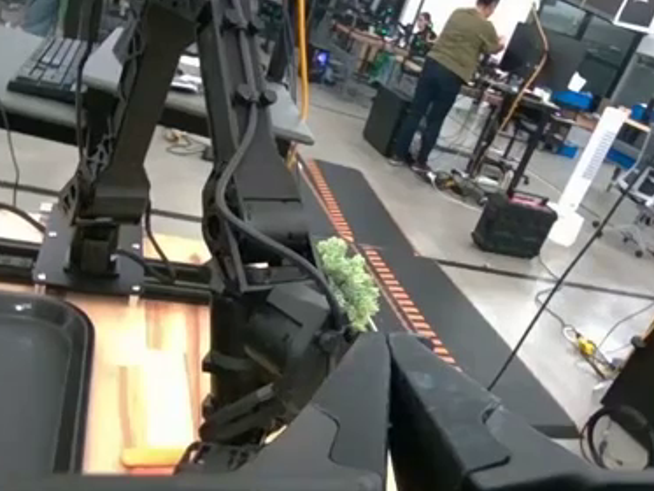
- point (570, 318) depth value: 2909 millimetres
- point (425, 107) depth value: 4016 millimetres
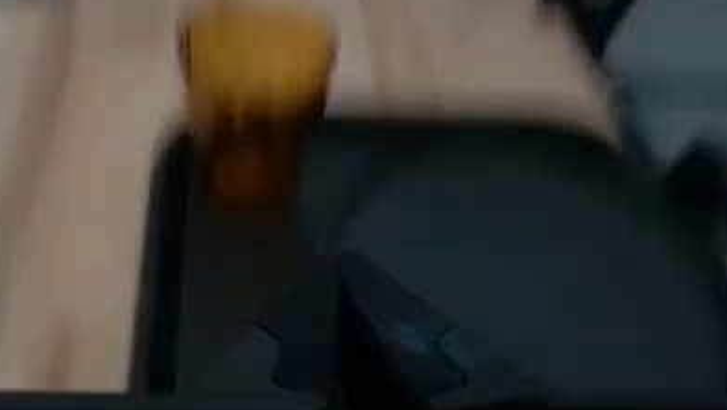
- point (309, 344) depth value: 70 millimetres
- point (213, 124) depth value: 330 millimetres
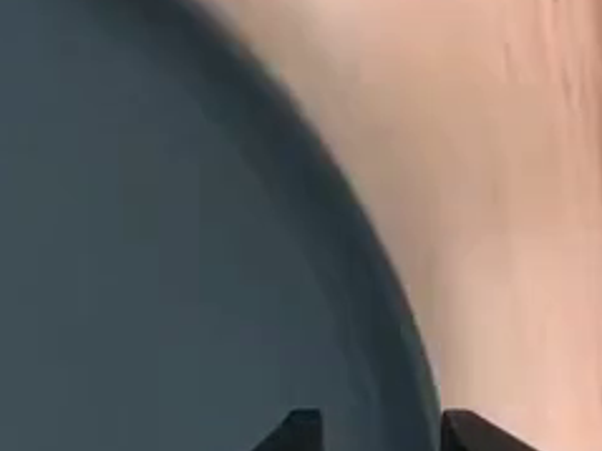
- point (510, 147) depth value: 145 millimetres
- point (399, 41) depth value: 143 millimetres
